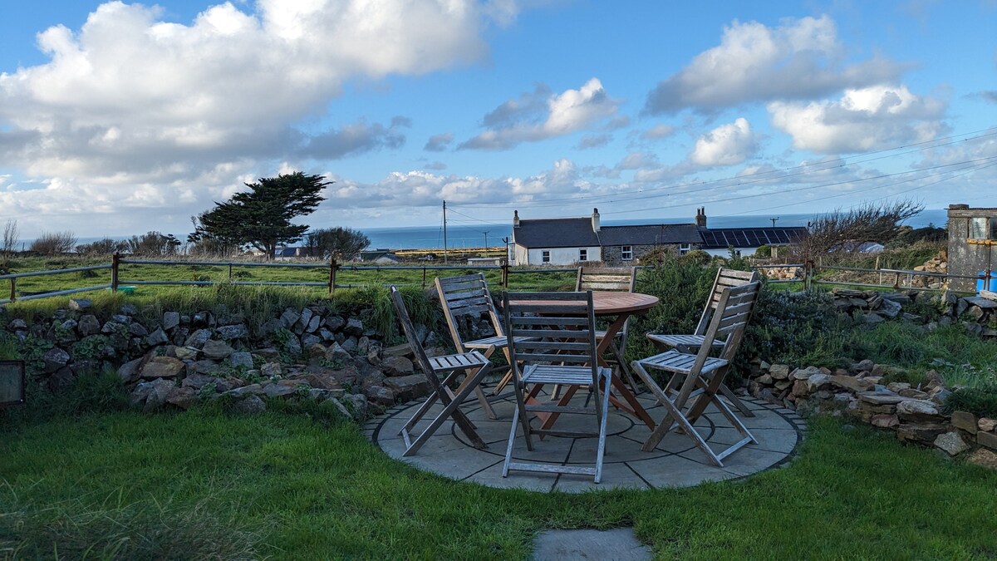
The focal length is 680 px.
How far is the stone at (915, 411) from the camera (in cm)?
455.1
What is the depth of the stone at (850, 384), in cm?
532.8
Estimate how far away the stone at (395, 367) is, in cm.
662.1
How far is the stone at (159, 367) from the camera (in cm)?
595.7
